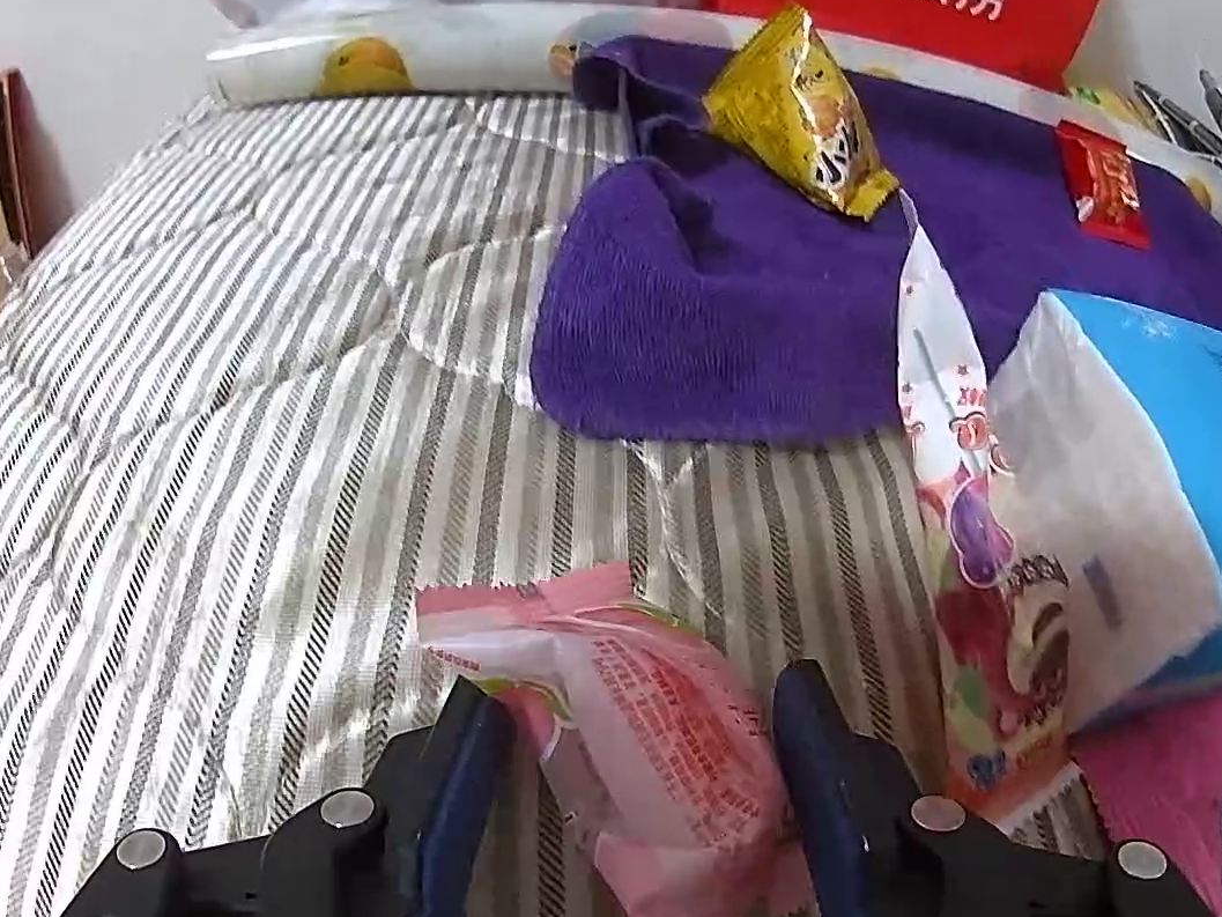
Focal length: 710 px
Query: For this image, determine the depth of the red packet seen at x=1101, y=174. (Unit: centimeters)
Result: 28.8 centimeters.
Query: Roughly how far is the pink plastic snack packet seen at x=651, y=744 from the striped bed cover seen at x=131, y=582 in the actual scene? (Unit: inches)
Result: 4.7 inches.
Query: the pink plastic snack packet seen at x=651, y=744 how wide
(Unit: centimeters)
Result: 3.3 centimeters.
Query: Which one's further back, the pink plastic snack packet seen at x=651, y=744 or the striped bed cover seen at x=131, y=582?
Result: The striped bed cover.
